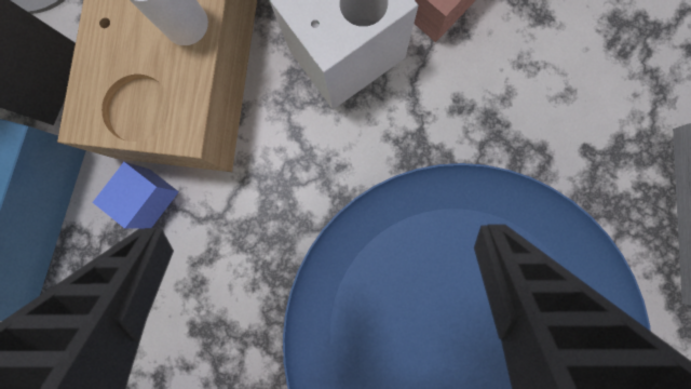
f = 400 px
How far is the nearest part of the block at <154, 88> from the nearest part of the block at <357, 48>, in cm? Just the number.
3.2
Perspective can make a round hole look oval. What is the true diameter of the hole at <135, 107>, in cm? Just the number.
4.4
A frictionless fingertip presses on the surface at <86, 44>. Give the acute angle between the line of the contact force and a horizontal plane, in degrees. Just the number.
90
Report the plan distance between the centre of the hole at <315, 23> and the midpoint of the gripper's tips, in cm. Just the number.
12.7
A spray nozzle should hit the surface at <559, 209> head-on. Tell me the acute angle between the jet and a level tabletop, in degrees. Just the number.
49
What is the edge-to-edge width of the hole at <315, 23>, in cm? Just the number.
0.5
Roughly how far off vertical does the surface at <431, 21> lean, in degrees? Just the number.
0
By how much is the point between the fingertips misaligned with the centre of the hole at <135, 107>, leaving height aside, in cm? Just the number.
15.6
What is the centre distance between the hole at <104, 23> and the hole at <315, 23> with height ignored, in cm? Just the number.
14.1
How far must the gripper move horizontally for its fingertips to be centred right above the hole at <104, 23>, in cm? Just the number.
20.8
